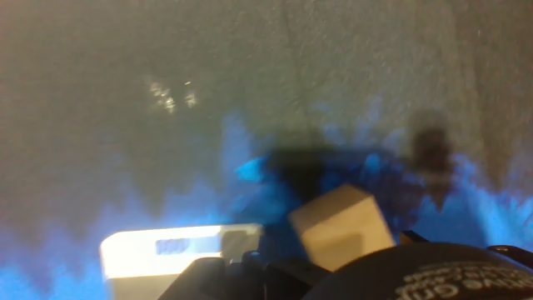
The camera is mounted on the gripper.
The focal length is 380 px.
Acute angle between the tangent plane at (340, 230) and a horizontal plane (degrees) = 2°
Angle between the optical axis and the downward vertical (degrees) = 8°
